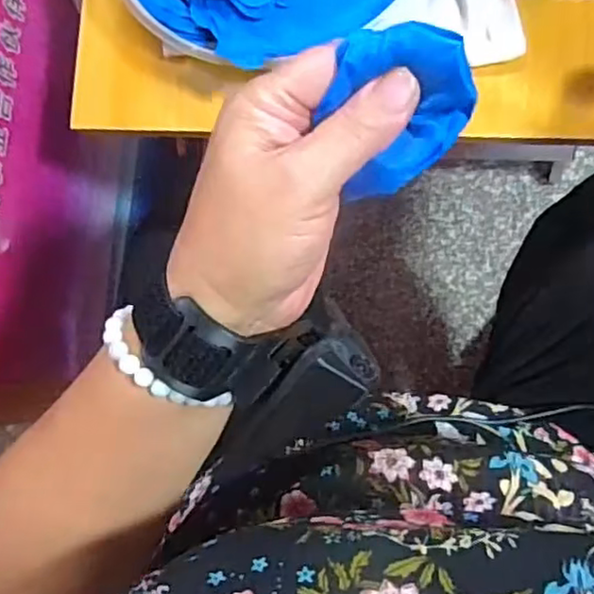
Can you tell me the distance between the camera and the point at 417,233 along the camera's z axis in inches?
35.37

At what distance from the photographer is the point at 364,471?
309 millimetres

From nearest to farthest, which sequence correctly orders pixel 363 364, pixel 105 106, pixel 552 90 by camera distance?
pixel 363 364 < pixel 552 90 < pixel 105 106

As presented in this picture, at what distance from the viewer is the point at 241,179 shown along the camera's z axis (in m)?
0.23

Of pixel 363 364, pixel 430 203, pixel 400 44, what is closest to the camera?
pixel 400 44

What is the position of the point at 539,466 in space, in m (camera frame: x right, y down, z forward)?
(0.124, 0.086, 0.311)

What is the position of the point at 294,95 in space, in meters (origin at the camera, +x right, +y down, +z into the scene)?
(0.000, -0.075, 0.242)

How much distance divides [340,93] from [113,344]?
131 mm

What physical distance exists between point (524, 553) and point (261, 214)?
0.504ft

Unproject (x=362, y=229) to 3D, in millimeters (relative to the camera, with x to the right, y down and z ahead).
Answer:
(98, -97, 913)

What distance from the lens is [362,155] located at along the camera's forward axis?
0.764 feet

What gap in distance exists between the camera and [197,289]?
0.24 m

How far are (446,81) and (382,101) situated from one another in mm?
23

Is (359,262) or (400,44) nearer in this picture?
(400,44)

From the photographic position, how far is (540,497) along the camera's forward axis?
293mm

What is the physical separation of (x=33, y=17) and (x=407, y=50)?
457 mm

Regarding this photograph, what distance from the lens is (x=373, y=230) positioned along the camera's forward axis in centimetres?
90.8

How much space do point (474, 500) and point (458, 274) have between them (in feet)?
2.05

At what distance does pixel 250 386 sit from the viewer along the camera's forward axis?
0.28 m

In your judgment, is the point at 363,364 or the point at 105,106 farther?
the point at 105,106

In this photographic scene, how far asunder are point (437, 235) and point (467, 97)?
2.245ft

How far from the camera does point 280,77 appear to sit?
241mm
